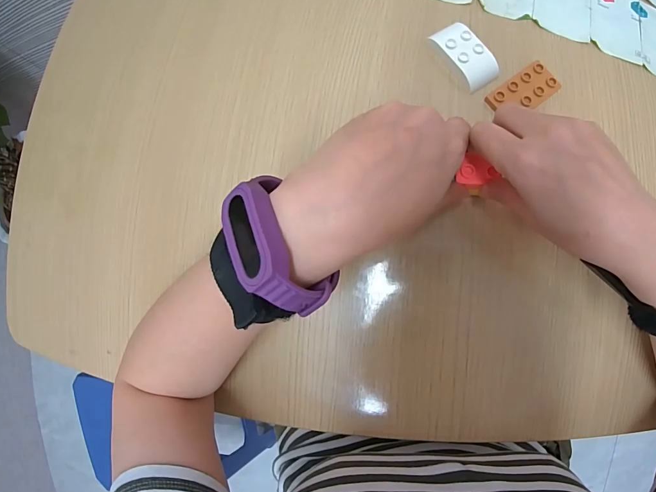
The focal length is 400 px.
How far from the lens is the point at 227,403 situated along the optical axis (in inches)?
12.31

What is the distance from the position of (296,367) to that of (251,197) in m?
0.172

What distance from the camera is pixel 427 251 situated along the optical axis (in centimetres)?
29.1

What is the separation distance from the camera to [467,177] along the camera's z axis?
242 millimetres

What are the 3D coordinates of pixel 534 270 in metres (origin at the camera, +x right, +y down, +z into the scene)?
(0.157, 0.019, 0.273)

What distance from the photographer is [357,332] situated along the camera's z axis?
0.295 m

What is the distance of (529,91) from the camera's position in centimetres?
27.1

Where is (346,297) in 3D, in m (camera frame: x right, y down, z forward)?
(0.014, 0.039, 0.298)

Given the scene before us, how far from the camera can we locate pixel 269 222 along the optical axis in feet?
0.570

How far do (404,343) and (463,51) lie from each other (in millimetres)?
234

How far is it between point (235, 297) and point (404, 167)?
0.104m

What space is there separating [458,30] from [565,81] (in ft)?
0.342

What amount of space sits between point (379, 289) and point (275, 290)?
0.138 m

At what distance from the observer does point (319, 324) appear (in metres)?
0.301

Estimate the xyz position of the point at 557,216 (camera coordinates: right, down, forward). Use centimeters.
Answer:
(10.9, -1.5, 16.7)

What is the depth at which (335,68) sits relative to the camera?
31.1 centimetres

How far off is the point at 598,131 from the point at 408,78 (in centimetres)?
17.4

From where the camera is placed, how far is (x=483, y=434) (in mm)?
273
